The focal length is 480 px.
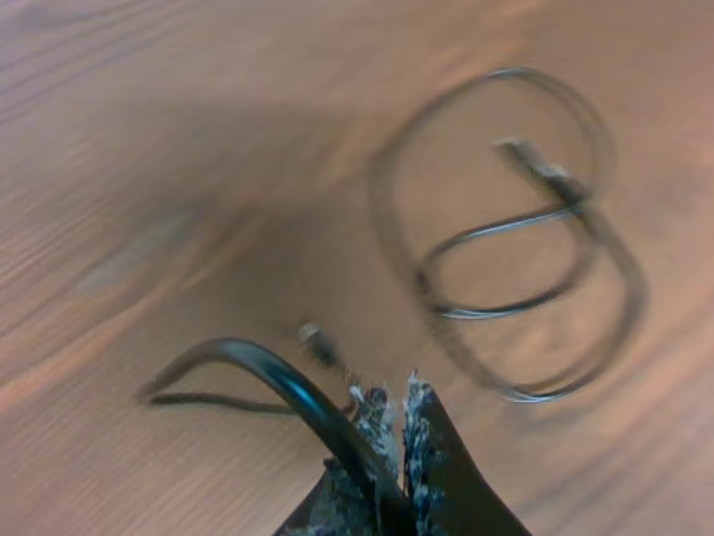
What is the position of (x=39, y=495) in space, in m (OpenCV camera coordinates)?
(-0.165, 0.119, 0.262)

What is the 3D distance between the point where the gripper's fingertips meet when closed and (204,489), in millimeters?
205

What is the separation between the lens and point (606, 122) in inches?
13.67

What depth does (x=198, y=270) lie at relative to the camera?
30.9 centimetres

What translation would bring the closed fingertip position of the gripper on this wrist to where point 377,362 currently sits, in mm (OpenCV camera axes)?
(6, 21, 189)

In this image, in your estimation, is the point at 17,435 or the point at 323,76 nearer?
the point at 17,435

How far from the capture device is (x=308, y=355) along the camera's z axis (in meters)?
0.287

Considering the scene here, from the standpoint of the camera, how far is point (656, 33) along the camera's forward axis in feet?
1.250

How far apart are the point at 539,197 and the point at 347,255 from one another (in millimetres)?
138

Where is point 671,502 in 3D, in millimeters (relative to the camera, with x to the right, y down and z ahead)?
(171, 127, 249)

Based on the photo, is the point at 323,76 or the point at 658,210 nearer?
the point at 658,210

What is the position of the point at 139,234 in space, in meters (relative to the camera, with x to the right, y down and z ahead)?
(-0.140, -0.022, 0.320)

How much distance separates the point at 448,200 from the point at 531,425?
15.1cm

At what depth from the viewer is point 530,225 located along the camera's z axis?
31.6 cm

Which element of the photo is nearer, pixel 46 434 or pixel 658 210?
pixel 46 434

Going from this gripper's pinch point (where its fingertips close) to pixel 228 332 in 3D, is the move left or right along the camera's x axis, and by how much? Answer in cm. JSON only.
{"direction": "left", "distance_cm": 8.2}

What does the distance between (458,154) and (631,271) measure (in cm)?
14.0

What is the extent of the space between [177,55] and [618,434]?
0.402 metres

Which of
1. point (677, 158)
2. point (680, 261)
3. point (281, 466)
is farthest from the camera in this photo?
point (677, 158)

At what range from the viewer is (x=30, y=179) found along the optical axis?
1.109 ft

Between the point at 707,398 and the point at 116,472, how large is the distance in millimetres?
336

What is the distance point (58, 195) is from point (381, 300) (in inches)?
8.90

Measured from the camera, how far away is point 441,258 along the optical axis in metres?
0.308

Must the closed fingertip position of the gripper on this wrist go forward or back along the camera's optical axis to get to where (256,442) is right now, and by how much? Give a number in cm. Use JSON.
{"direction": "forward", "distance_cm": 17.4}

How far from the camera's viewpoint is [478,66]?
370 mm

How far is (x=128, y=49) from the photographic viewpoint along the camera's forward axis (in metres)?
0.382

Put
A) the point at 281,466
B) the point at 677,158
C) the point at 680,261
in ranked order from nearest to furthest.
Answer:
the point at 281,466
the point at 680,261
the point at 677,158
